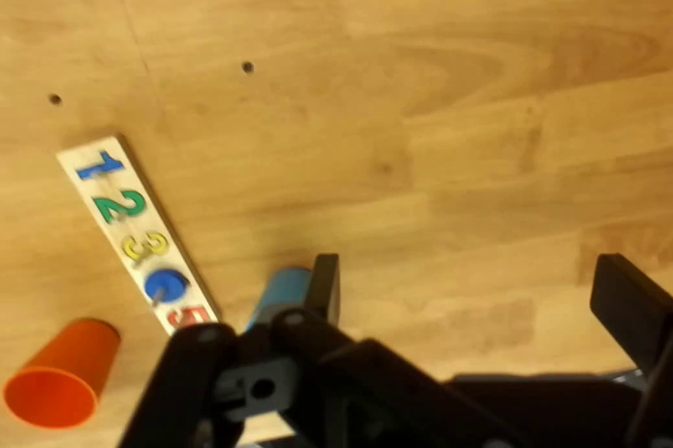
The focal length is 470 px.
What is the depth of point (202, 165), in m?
0.424
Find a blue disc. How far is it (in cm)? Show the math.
Location: (166, 282)
Edge pixels: (144, 285), (187, 285)
Size in the image = 187 − 144 = 43 px
Actual size ≈ 4.0 cm
Distance from the camera = focal length × actual size ÷ size in the image = 470 × 4.0 ÷ 43 = 43.7 cm
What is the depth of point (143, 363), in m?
0.514
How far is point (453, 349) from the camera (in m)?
0.548
